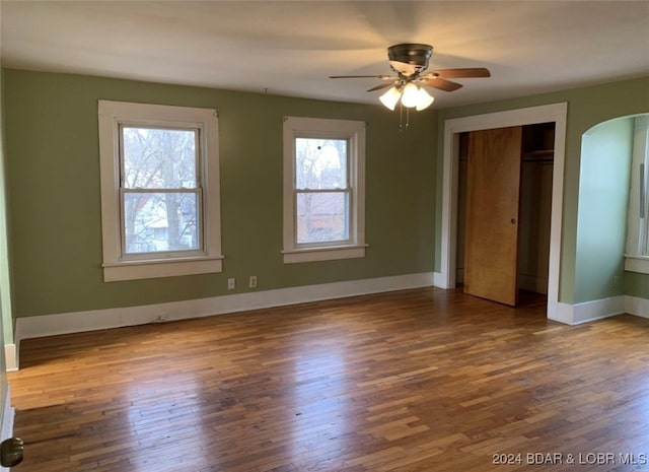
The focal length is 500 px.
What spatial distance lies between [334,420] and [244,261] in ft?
8.68

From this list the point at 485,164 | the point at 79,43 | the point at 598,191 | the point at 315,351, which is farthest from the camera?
the point at 485,164

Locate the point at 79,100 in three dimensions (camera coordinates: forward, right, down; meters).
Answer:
(4.32, -2.13, -1.17)

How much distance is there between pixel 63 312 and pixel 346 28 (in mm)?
3457

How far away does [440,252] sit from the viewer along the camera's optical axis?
6.46m

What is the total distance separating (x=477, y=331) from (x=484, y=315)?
614 mm

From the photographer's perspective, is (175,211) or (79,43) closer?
(79,43)

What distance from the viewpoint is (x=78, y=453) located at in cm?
253

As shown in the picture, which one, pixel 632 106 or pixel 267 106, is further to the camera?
pixel 267 106

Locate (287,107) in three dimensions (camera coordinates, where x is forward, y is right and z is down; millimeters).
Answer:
(5320, -397, -1380)

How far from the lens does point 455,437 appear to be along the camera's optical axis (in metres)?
2.72

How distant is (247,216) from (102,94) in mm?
1764

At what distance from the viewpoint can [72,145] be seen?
171 inches

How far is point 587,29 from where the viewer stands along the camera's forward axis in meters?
2.90

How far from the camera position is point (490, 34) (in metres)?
2.97

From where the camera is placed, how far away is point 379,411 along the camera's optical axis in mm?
3014

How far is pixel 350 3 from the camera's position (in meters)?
2.46

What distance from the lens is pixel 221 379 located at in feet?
11.5

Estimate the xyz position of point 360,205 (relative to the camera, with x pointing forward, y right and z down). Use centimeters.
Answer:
(588, 43, -36)

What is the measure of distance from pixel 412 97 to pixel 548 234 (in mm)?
3660

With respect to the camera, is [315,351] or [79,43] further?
[315,351]

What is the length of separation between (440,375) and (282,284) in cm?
237

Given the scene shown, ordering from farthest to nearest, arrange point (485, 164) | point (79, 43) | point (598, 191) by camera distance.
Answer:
point (485, 164), point (598, 191), point (79, 43)
